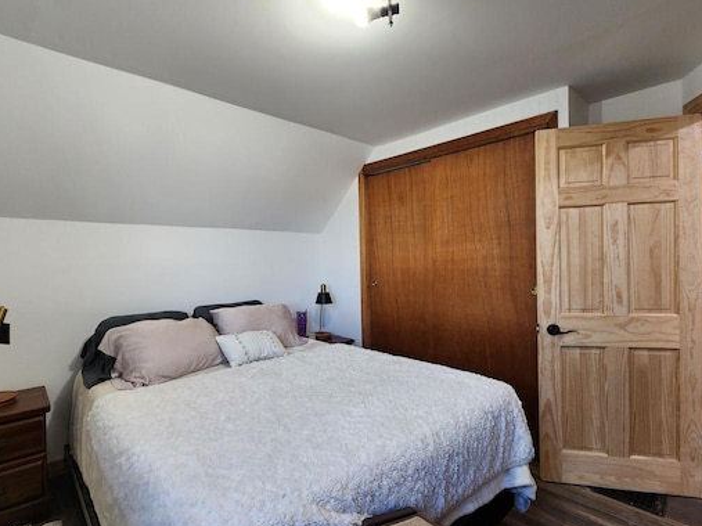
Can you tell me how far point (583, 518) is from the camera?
202cm

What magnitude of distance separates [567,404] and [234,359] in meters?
2.06

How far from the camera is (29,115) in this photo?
1.89m

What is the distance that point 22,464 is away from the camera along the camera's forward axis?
6.04 ft

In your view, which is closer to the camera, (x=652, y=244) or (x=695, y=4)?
(x=695, y=4)

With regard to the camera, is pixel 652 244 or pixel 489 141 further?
pixel 489 141

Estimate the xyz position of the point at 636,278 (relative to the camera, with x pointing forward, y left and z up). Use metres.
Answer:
(2.27, -1.63, -0.09)

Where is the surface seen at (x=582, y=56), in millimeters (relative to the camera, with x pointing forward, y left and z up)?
(2093, -1222, 1100)

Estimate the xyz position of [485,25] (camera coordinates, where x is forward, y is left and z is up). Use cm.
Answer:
(176, -60, 108)

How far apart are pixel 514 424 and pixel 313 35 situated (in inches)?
80.5

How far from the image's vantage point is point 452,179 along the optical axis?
9.94ft

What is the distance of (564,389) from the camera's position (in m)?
2.35

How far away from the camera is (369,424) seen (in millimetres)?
1468

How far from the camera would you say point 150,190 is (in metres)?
2.58

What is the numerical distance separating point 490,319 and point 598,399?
31.0 inches

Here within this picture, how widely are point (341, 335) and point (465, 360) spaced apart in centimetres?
132

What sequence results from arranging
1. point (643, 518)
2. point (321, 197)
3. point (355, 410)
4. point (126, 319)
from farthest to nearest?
point (321, 197) → point (126, 319) → point (643, 518) → point (355, 410)

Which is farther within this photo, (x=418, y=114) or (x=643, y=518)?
(x=418, y=114)

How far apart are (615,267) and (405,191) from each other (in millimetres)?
1628

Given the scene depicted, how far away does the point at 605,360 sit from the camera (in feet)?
7.57

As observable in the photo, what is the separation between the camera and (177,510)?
986mm

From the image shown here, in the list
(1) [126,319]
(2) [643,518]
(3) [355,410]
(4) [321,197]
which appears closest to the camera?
(3) [355,410]

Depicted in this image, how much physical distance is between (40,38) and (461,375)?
2.60m
